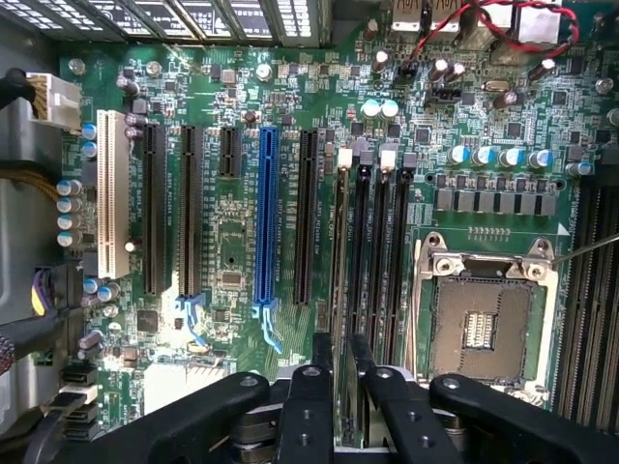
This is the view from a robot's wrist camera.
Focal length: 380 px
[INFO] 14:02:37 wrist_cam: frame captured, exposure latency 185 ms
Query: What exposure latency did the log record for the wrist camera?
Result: 185 ms
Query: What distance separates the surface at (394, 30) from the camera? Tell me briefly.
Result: 17.5 cm.
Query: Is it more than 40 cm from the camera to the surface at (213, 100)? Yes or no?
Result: No
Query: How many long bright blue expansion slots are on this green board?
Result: There is one long bright blue slot.
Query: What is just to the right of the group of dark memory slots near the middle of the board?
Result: A square CPU socket with a metal frame is just to the right of them.
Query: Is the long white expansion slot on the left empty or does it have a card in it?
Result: It's empty.
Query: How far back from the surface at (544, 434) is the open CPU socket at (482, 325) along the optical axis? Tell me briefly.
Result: By about 12.0 cm.
